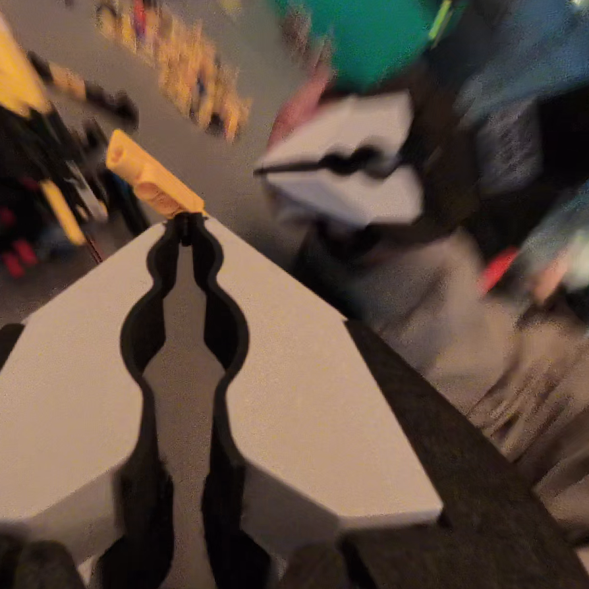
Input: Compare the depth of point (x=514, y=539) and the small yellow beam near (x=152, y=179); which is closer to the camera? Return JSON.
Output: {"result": "point (x=514, y=539)"}
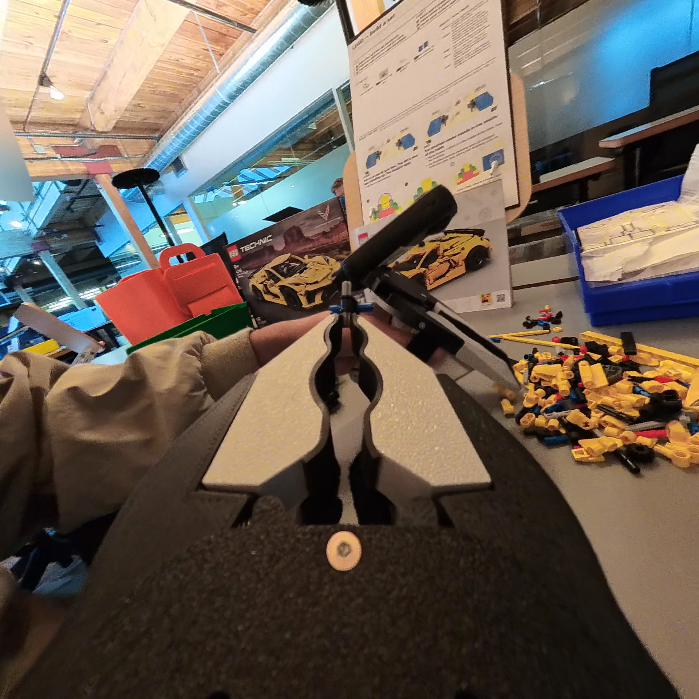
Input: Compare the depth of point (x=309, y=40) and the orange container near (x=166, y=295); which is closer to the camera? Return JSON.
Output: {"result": "orange container near (x=166, y=295)"}
